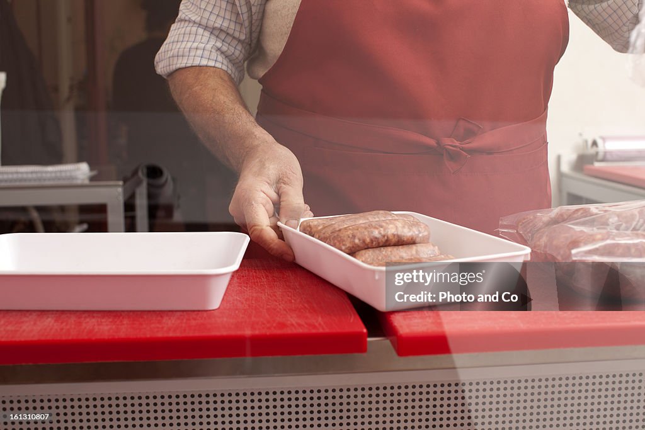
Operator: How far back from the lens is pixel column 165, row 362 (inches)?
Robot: 36.4 in.
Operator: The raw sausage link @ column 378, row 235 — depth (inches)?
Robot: 40.6 in.
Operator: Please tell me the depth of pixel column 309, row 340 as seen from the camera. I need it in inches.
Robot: 35.7 in.
